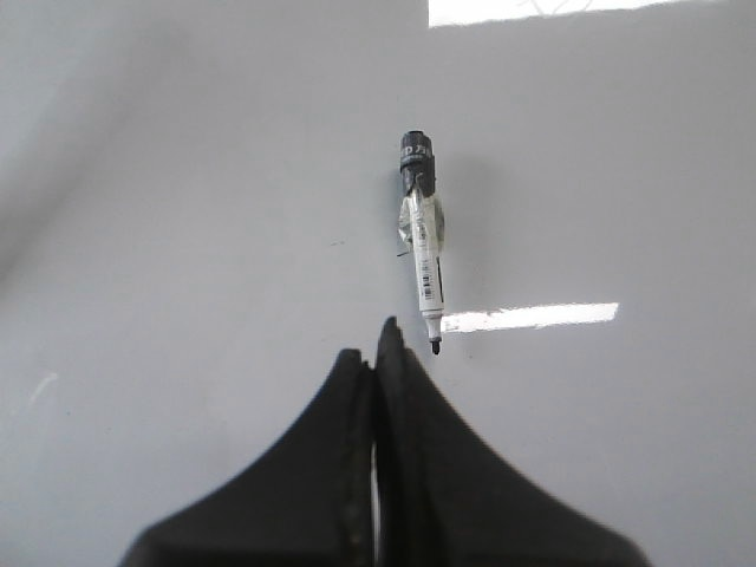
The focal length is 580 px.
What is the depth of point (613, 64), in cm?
39.3
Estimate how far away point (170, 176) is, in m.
0.39
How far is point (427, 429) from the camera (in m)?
0.09
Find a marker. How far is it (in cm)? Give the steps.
Location: (422, 236)
Edge pixels: (421, 131), (421, 312)
Size in the image = 312 - 131 = 181 px
Physical size: about 11.0 cm
Distance from the camera = focal length * physical size / size in the image = 580 * 11.0 / 181 = 35.2 cm
